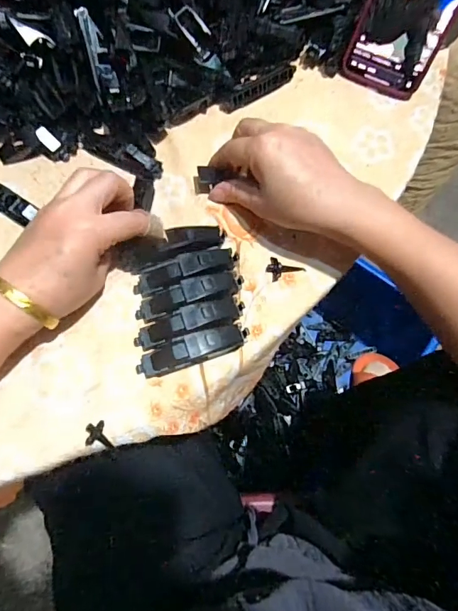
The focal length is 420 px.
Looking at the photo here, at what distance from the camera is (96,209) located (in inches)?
11.27

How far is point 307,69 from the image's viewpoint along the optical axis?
40.4 centimetres

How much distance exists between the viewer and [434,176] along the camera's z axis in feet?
3.399

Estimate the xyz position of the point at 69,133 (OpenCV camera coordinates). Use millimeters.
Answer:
(-138, -149, 354)

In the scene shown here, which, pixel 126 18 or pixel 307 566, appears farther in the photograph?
pixel 307 566

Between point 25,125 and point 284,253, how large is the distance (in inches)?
9.62

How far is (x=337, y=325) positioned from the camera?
1.098 meters

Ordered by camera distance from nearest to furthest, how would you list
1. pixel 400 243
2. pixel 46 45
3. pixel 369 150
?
pixel 400 243 → pixel 46 45 → pixel 369 150

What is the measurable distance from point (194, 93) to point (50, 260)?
0.203 m

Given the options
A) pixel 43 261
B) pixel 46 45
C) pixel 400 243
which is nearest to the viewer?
pixel 43 261

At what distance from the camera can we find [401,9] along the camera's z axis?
36.0 centimetres

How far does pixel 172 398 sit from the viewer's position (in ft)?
0.998

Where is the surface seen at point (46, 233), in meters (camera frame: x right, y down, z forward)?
(-0.117, -0.047, 0.266)

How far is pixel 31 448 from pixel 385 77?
0.433 meters

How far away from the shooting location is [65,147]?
0.357 m

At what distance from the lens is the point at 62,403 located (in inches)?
11.69

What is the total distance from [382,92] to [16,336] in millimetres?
385

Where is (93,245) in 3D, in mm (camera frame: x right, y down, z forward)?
(-90, -40, 276)

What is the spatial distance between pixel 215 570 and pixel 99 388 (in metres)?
0.218

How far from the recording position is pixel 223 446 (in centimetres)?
96.8

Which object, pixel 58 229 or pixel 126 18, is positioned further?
pixel 126 18

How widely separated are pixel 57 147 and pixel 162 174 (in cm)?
9.3

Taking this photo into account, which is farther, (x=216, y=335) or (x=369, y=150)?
(x=369, y=150)
